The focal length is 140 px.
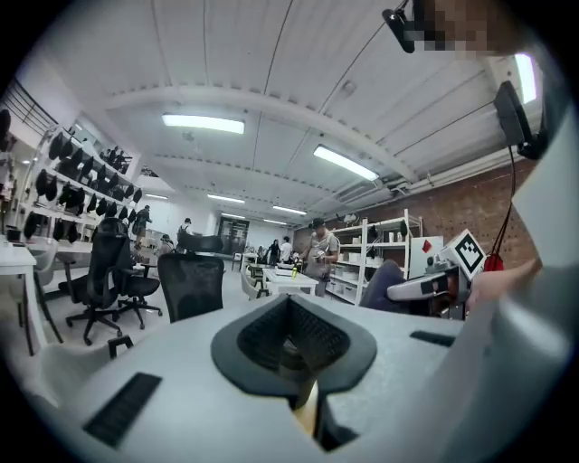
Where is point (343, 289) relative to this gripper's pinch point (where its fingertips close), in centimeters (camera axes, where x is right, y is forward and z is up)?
(135.4, 299.5, -148.2)

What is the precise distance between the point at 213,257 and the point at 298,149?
227.8cm

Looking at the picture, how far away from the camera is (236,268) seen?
547.4cm

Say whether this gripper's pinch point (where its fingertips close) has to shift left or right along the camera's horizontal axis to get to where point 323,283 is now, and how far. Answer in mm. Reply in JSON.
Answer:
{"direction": "right", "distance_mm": 568}

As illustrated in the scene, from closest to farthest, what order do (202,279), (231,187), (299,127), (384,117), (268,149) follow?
(202,279), (384,117), (299,127), (268,149), (231,187)

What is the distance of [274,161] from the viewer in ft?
9.084

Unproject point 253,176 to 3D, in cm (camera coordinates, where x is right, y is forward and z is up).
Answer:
(-88.6, 329.1, 131.5)

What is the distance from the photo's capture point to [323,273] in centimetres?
212.1

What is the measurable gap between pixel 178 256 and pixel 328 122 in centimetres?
220.8

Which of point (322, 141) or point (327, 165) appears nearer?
point (322, 141)

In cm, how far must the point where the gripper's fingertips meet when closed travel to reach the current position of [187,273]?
101.8

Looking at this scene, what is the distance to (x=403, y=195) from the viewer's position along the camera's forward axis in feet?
8.197

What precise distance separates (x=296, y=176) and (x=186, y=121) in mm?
2565

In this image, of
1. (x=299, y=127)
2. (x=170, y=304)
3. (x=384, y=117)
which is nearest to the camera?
(x=170, y=304)

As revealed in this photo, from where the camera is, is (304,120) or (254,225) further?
(254,225)

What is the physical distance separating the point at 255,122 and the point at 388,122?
6.409ft

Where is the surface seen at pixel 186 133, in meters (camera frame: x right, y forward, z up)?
(-1.504, 1.492, 1.408)

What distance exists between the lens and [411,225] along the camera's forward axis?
7.158ft

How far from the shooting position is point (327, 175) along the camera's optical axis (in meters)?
3.068

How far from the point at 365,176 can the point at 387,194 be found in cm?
111.1

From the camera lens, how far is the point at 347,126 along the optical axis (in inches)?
63.79

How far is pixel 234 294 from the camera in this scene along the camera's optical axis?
290.1 centimetres

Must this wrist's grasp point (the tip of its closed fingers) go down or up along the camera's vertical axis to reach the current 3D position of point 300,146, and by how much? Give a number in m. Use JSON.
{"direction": "up", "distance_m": 1.521}

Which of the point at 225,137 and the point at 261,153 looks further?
the point at 261,153

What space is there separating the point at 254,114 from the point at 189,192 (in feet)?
13.845

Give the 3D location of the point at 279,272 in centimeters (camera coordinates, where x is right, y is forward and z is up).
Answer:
(-13.3, 184.3, -61.7)

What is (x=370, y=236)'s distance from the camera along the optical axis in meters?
2.801
